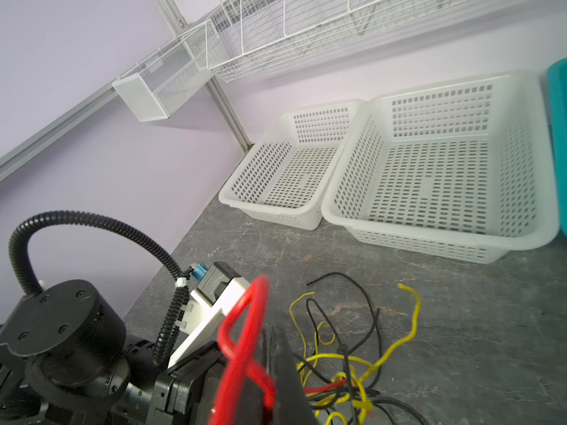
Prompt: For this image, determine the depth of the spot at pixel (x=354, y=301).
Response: About 15.8 in.

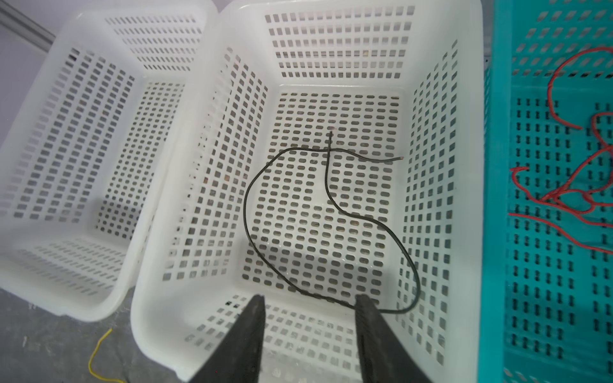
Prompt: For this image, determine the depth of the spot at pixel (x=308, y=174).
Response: About 11.2 in.

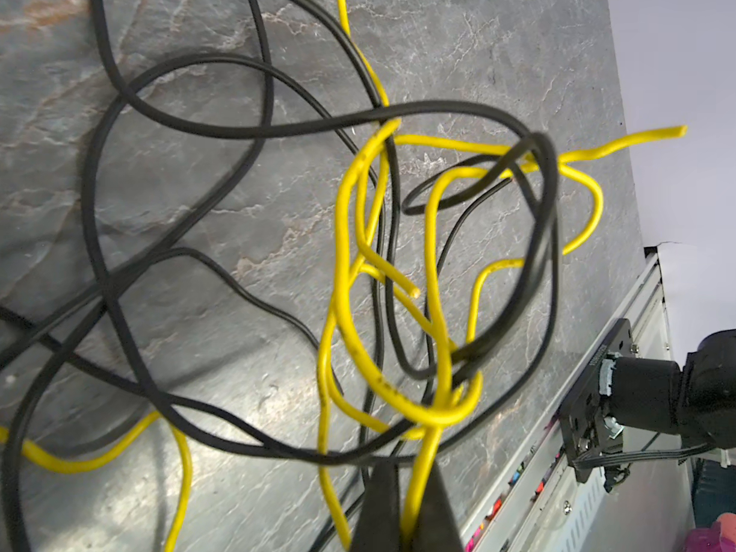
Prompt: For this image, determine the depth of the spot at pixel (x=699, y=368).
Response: About 13.0 in.

